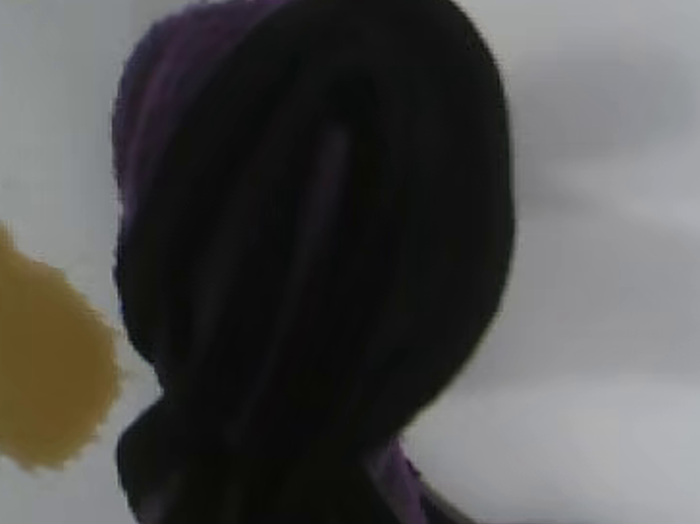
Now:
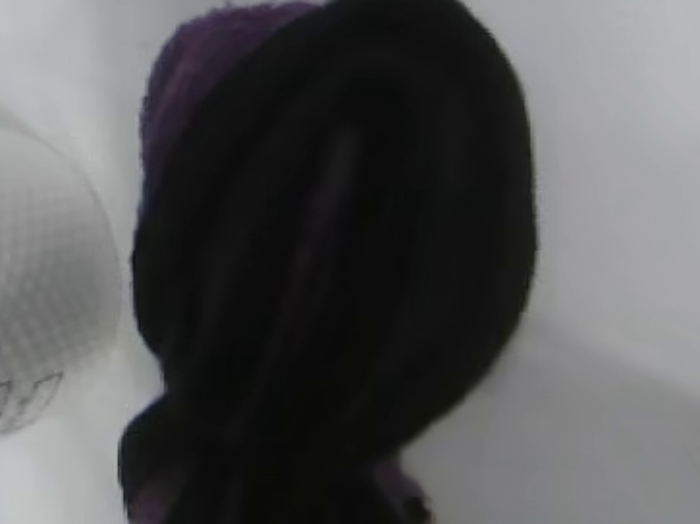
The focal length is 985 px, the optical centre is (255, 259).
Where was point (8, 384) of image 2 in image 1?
out of view
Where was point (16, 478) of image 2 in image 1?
out of view
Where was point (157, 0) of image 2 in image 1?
out of view
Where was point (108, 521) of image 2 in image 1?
out of view
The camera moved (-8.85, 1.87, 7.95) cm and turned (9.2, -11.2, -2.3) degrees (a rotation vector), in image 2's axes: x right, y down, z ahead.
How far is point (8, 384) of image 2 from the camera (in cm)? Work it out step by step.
In image 1: out of view, so can't triangulate
Estimated depth ≈ 15.0 cm
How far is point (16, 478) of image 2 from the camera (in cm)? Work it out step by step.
In image 1: out of view, so can't triangulate
Estimated depth ≈ 18.9 cm
